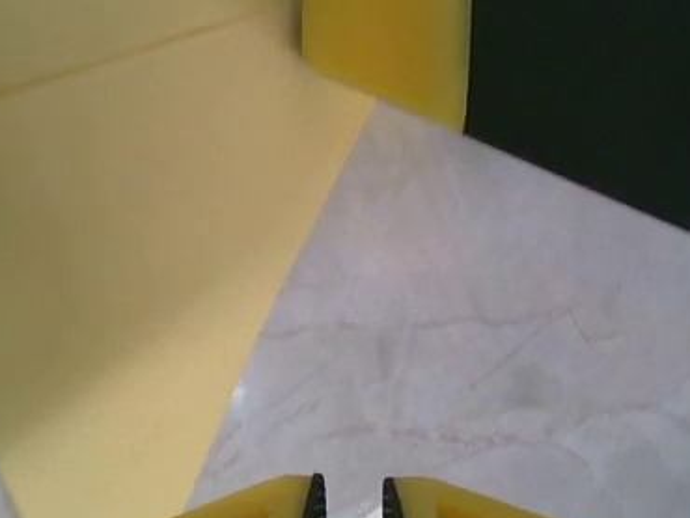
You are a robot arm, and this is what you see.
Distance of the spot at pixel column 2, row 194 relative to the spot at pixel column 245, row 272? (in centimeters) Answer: 4.3 cm
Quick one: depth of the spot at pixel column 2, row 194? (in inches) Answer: 4.0 in
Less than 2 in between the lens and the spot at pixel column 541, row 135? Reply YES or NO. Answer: NO
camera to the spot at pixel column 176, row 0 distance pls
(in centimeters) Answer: 11.1 cm
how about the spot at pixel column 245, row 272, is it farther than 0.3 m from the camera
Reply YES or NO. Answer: NO
